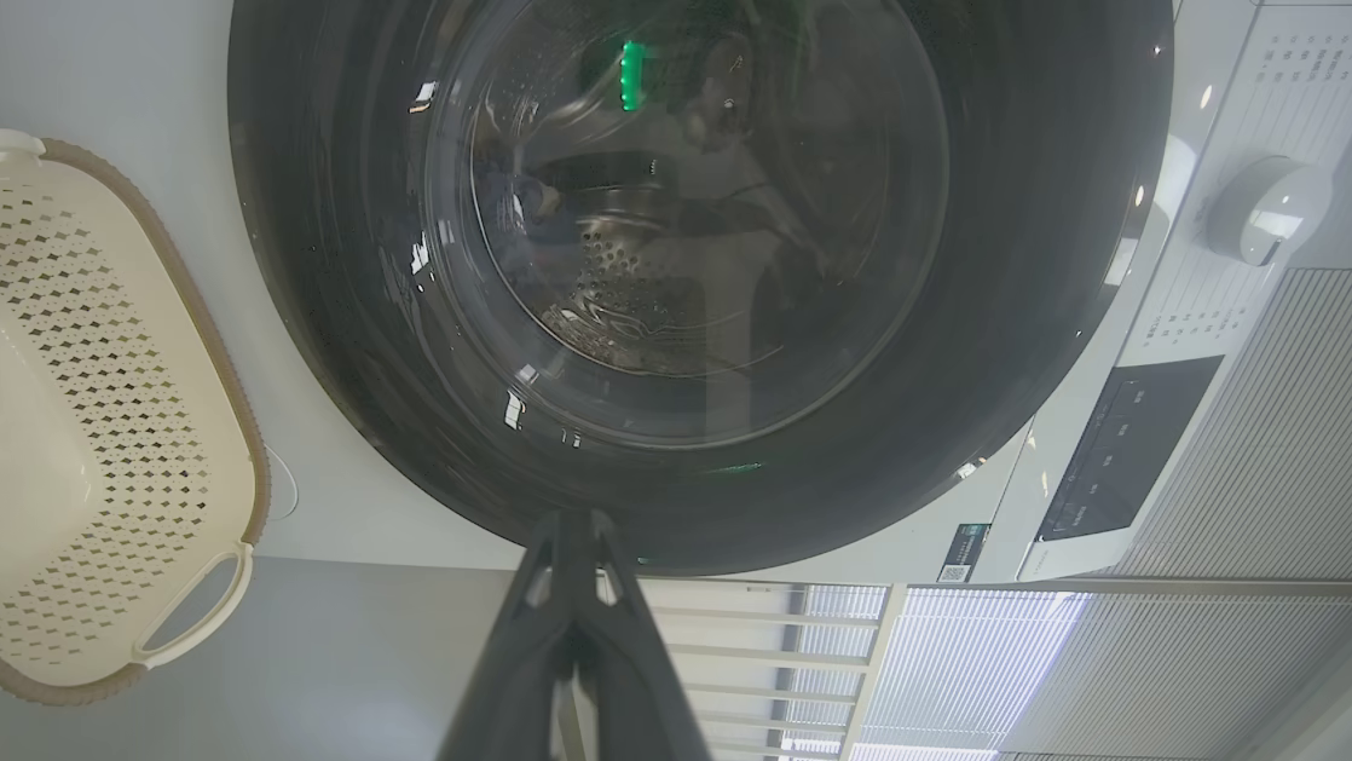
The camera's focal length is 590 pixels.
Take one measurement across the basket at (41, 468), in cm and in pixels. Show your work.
True size ≈ 29.4 cm
Endpoints: (41, 142), (41, 701)
Size in pixels = 701 − 142 = 559 px
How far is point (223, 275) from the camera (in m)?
0.403
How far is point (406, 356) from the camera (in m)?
0.379
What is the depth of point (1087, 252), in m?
0.277
